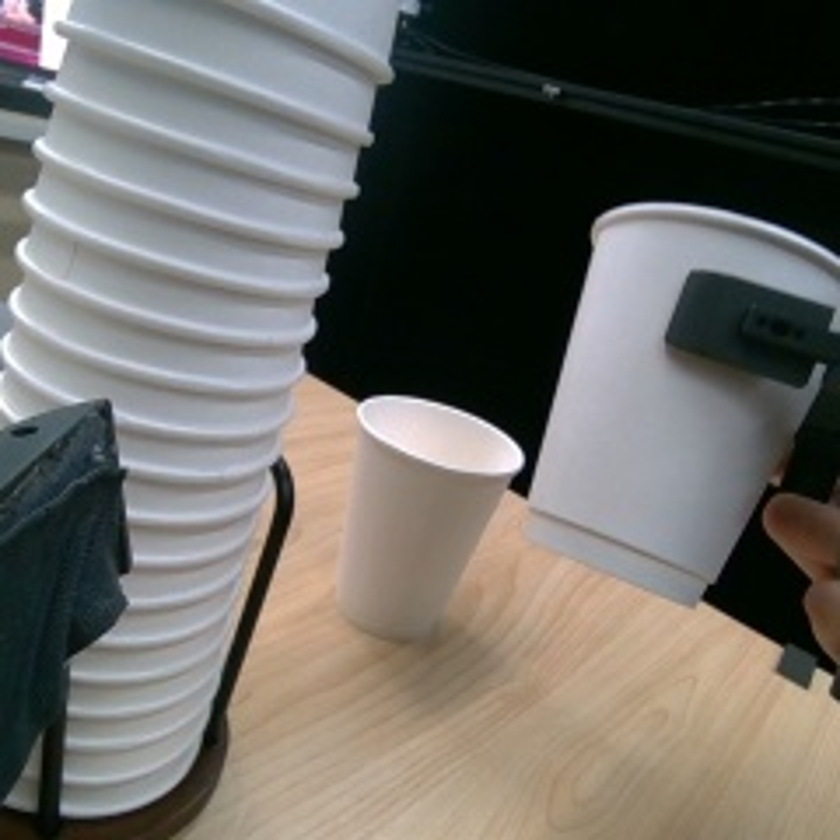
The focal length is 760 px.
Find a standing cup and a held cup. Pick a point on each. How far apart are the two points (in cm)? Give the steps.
Standing cup: at (418, 512), depth ~ 36.8 cm
Held cup: at (687, 411), depth ~ 22.3 cm
Offset in the image plane ~ 9.0 cm
Depth offset = 36.8 - 22.3 = 14.5 cm
Total distance = sqrt(offset in the image plane**2 + depth offset**2) = sqrt(9.0**2 + 14.5**2) = 17.1 cm
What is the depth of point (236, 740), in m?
0.309
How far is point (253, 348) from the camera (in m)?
0.203
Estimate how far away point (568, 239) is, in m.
1.312
